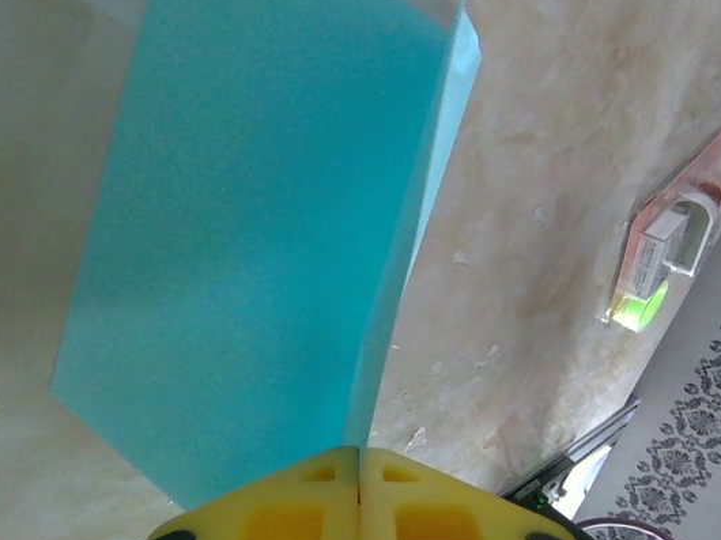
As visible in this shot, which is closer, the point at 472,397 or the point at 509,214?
the point at 509,214

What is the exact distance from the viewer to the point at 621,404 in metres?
0.598

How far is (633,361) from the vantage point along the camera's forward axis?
53.4 centimetres

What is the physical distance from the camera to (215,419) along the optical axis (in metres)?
0.128

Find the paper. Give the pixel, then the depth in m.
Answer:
[268,207], 0.116 m

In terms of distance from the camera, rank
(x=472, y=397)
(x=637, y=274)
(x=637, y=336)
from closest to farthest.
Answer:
(x=472, y=397)
(x=637, y=274)
(x=637, y=336)

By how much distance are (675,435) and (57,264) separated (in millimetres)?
733

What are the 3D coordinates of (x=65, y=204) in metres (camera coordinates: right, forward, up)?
(-0.052, 0.094, 0.012)

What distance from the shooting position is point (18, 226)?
0.295 feet

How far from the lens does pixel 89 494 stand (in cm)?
12.6

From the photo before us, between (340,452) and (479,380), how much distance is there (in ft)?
0.635

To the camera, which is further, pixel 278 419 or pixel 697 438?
pixel 697 438

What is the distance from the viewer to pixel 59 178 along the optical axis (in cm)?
9.1

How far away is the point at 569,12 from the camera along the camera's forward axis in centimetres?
17.7

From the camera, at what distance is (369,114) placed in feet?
0.412

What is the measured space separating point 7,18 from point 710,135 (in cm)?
40.5

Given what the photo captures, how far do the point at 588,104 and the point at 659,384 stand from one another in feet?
1.841

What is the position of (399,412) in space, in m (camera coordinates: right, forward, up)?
(0.016, 0.223, -0.060)
